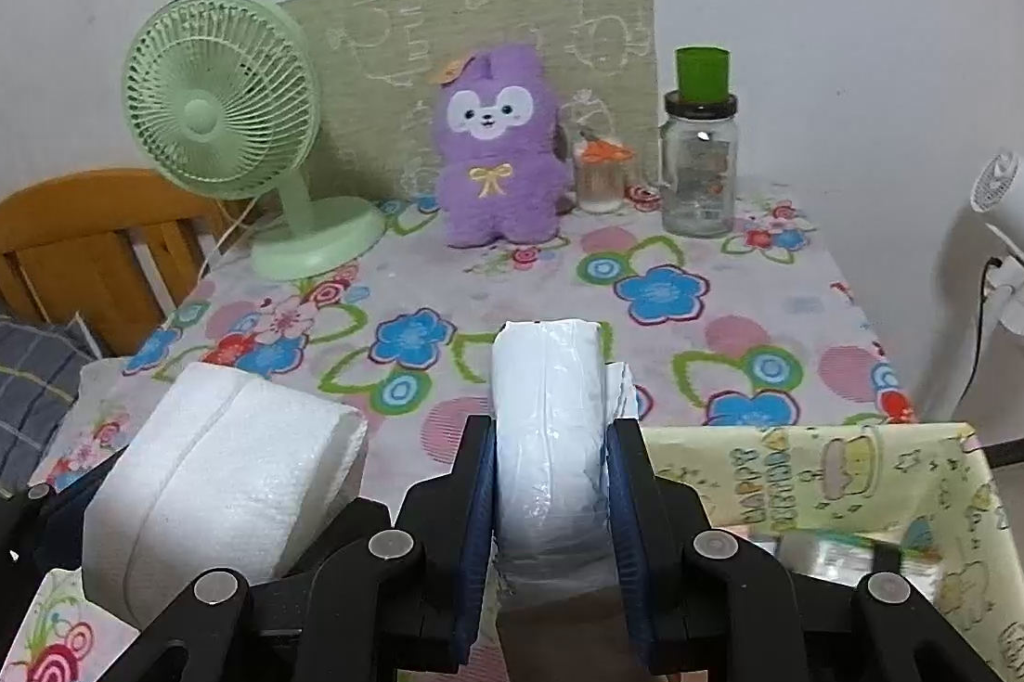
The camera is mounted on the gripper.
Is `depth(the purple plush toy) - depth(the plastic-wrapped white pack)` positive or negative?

Positive

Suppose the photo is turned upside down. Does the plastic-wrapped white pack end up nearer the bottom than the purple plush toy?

No

